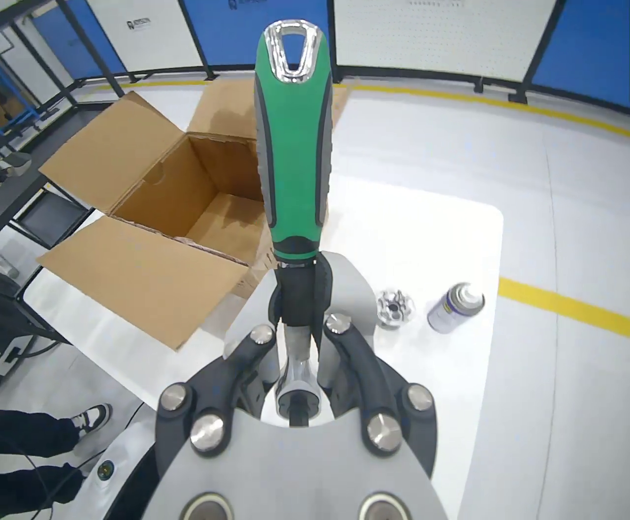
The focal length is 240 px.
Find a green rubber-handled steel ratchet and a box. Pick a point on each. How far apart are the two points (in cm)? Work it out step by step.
Green rubber-handled steel ratchet: pixel (294, 102), depth ≈ 7.6 cm
Box: pixel (154, 249), depth ≈ 31.2 cm
Difference across the image ≈ 20.8 cm
Depth difference = 31.2 - 7.6 = 23.6 cm
Distance = sqrt(difference across the image^2 + depth difference^2) = sqrt(20.8^2 + 23.6^2) = 31.5 cm
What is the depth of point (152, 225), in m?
0.464
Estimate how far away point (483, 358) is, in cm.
34.8
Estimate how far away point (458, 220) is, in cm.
46.4
